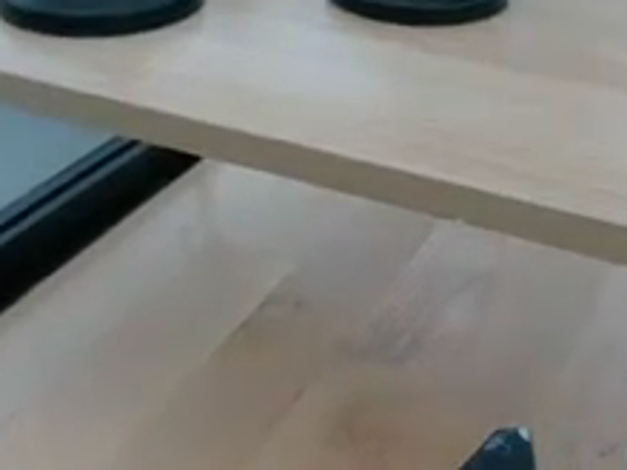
<question>Of the spot at pixel (95, 283) and the spot at pixel (192, 72), which lies nearer to the camera?</question>
<answer>The spot at pixel (192, 72)</answer>
<question>how much further back is the spot at pixel (72, 203) compared to the spot at pixel (297, 106)
I need it in centimetres.</question>
<answer>Approx. 20.8 centimetres</answer>
<question>How much distance separates the camera from the spot at pixel (351, 323) (centimetres)?</question>
<answer>Approx. 42.3 centimetres</answer>
<question>Which of these is closer to the viewer: the spot at pixel (209, 92) or the spot at pixel (463, 235)?</question>
<answer>The spot at pixel (209, 92)</answer>
